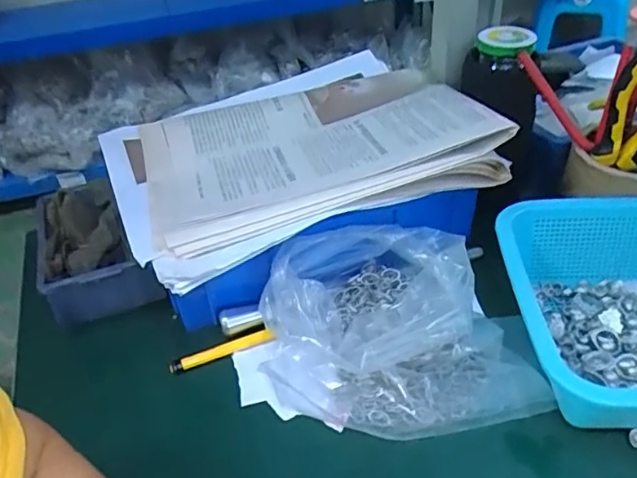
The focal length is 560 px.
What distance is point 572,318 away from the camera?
0.437 metres

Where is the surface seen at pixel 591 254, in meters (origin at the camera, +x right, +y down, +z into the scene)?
(0.224, 0.012, 0.461)

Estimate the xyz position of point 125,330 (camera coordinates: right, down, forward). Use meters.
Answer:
(-0.166, 0.079, 0.484)

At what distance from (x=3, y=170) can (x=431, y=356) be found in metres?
2.466

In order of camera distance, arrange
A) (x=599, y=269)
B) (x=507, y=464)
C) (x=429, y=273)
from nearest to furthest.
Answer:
(x=507, y=464)
(x=429, y=273)
(x=599, y=269)

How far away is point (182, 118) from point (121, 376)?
0.822 feet

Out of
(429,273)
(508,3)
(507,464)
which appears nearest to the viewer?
(507,464)

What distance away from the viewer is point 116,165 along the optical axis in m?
0.534

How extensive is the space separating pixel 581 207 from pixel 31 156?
2.525m

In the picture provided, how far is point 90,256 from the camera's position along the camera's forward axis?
0.498 meters

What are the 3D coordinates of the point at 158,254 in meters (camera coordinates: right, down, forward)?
(-0.114, 0.011, 0.401)

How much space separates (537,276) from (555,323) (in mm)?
42

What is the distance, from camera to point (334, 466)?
0.372 meters

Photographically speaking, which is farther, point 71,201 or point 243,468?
point 71,201

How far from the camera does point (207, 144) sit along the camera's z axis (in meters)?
0.505

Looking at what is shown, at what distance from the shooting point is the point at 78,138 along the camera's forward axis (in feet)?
7.830

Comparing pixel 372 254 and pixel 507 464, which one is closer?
pixel 507 464

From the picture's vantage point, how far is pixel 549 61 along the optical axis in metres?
0.625

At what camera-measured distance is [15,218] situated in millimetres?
2184

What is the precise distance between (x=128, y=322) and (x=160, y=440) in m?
0.123

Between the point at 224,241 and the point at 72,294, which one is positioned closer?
the point at 224,241

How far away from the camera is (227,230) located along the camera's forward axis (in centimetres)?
39.9

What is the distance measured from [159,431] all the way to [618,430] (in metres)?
0.316
